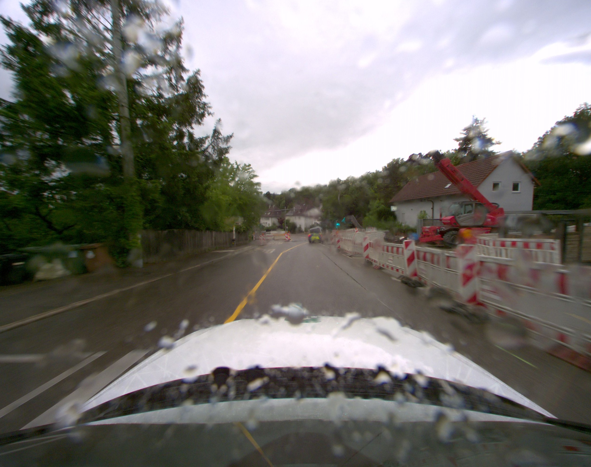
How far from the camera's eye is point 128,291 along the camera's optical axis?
20.4 ft

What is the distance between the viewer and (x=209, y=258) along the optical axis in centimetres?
1351

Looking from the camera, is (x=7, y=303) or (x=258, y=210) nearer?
(x=7, y=303)

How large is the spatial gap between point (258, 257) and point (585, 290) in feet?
41.9

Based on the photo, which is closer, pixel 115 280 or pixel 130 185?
pixel 115 280

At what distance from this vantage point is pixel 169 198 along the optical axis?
12707mm

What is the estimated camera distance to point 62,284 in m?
6.53

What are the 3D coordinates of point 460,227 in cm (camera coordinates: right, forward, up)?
(1060, 1455, 29)

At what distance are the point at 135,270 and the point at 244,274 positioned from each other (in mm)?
4477

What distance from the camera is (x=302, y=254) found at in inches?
592

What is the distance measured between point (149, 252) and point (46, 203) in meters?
3.84

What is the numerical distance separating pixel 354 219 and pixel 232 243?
28568 millimetres

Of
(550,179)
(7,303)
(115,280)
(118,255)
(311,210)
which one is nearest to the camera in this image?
(7,303)

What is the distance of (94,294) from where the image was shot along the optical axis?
5476 mm

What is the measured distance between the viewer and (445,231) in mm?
15098

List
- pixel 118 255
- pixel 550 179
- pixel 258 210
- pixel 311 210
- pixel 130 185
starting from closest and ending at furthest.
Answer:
pixel 130 185
pixel 118 255
pixel 258 210
pixel 550 179
pixel 311 210

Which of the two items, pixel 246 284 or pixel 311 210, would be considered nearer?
pixel 246 284

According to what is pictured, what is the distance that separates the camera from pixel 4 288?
6427 mm

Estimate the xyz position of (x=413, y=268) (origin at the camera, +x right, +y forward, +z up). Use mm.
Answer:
(3192, 6191, -1005)

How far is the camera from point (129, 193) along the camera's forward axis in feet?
26.1

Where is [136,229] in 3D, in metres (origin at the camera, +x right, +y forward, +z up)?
(-6.71, 9.09, 0.09)

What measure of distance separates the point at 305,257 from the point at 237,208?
64.6 feet

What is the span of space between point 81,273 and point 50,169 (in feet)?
13.5
